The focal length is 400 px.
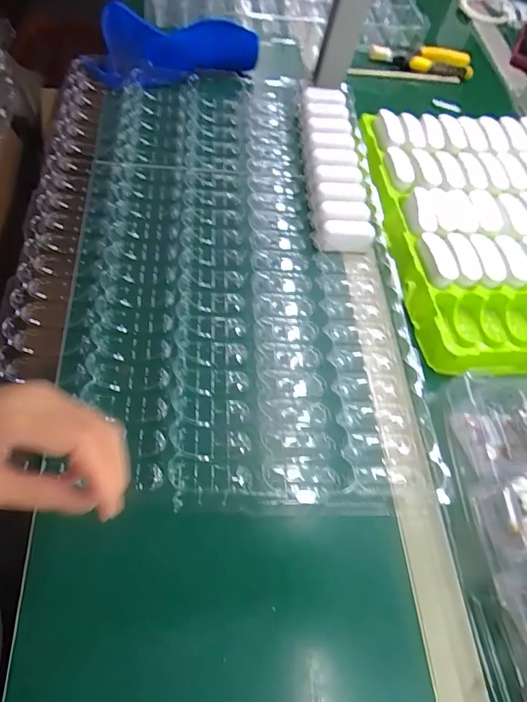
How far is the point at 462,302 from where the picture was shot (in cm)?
46.9

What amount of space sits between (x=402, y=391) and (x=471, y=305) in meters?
0.140

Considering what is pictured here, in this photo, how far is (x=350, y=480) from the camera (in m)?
0.347

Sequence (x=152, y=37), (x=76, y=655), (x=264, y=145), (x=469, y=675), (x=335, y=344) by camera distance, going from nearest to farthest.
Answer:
(x=76, y=655) → (x=469, y=675) → (x=335, y=344) → (x=264, y=145) → (x=152, y=37)

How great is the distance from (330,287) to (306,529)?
257mm

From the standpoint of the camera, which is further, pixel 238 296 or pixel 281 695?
pixel 238 296

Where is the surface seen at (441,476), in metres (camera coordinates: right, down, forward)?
(0.143, 0.107, 0.341)

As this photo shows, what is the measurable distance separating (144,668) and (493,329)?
0.471 metres

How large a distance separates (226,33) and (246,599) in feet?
2.444

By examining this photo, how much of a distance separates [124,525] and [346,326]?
0.955ft

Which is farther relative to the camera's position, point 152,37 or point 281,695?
point 152,37

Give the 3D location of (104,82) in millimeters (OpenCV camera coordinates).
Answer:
(-236, -381, 593)

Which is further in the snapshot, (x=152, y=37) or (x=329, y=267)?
(x=152, y=37)

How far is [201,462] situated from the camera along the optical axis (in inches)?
12.82

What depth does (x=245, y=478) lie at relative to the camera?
328 mm

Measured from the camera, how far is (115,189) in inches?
18.21

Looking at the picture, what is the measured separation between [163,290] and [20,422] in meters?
0.246

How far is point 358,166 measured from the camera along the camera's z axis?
21.38 inches

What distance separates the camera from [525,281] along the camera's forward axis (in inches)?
19.05

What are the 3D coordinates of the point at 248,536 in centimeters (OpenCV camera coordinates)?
(-1.5, 15.4, 31.1)

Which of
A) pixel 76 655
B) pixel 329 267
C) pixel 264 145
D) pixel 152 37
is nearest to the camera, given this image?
pixel 76 655

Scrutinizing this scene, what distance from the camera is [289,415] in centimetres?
36.8

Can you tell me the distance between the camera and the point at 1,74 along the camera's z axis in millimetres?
953
